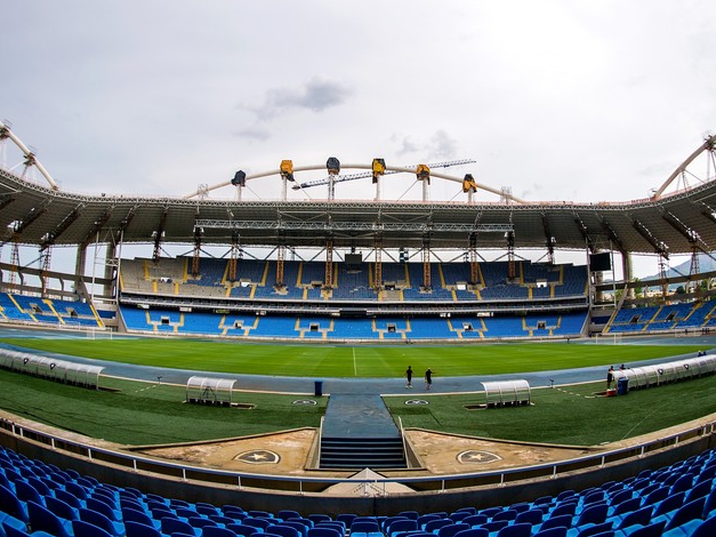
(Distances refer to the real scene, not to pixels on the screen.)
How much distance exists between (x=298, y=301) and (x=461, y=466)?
67.8m

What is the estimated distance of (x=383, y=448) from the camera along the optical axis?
15.0 m

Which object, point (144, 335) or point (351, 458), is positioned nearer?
point (351, 458)

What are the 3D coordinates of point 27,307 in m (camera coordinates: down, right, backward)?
(5.38, -45.86, -65.69)

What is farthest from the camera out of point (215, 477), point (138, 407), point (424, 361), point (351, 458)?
point (424, 361)

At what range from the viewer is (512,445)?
14.3 meters

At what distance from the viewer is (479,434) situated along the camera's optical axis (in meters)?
16.0

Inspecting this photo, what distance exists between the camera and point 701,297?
66.8 meters

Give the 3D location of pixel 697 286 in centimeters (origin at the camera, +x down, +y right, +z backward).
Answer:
(278, 5476, -7156)

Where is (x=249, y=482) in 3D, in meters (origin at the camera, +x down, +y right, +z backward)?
(4.80, -2.42, -10.51)

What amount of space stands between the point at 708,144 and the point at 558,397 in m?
57.5

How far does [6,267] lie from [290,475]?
80.9 metres

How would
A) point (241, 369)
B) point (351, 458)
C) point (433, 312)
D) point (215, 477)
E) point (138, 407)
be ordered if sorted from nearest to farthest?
point (215, 477) < point (351, 458) < point (138, 407) < point (241, 369) < point (433, 312)

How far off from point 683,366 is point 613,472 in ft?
60.0

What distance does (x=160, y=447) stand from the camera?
44.4 feet

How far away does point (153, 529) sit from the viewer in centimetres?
509

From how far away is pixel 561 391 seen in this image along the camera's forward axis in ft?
78.9

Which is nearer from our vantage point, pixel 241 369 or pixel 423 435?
pixel 423 435

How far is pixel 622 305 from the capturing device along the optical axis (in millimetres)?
75002

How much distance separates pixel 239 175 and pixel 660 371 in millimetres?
70686

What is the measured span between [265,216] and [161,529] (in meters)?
68.2

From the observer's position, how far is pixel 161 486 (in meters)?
9.97
